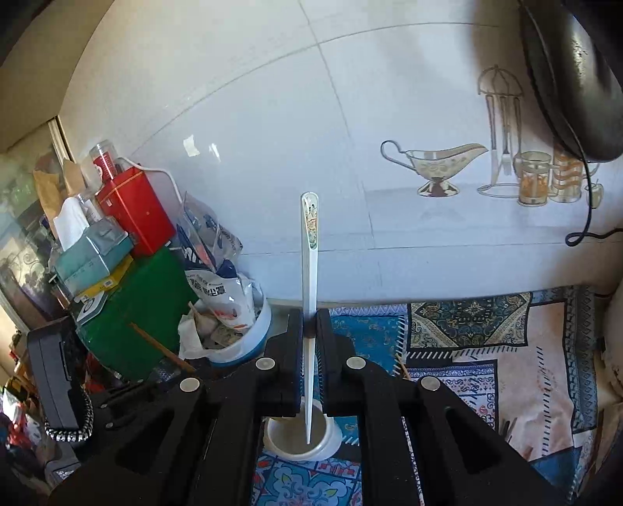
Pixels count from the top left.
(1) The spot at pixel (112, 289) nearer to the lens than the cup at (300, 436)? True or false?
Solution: false
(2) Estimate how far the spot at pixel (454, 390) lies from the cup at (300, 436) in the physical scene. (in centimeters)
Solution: ~24.7 centimeters
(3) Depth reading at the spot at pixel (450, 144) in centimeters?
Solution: ~21.7 centimeters
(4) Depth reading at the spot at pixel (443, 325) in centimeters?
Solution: ~37.4 centimeters
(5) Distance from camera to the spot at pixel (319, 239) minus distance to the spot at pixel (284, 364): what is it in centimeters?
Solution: ~29.6 centimeters
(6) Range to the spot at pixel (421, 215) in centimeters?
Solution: ~28.9 centimeters
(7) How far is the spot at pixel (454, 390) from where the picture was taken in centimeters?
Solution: ~28.2 centimeters
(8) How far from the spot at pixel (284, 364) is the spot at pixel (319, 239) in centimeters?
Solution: ~30.5 centimeters
